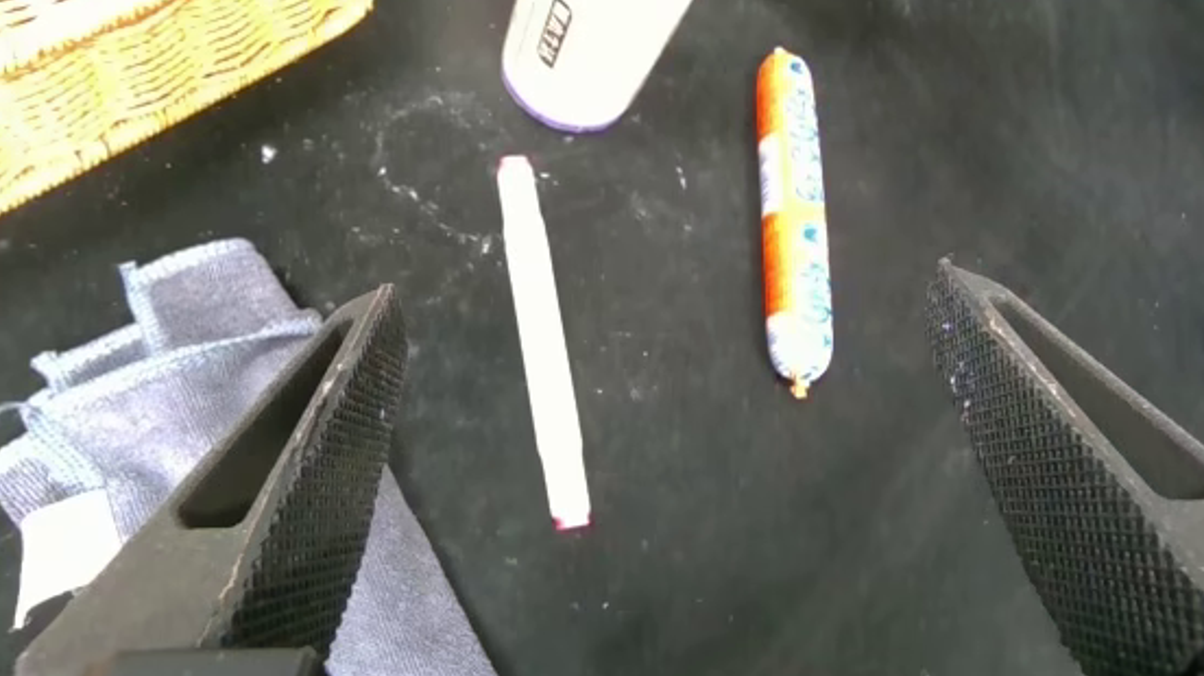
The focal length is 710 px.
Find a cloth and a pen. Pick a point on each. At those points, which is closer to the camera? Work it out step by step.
Cloth: at (164, 369), depth ≈ 20.9 cm
Pen: at (542, 336), depth ≈ 27.9 cm
Comparison: 20.9 < 27.9
Answer: cloth
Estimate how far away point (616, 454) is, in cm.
28.2
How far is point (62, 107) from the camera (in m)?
0.225
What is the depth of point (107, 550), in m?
0.200
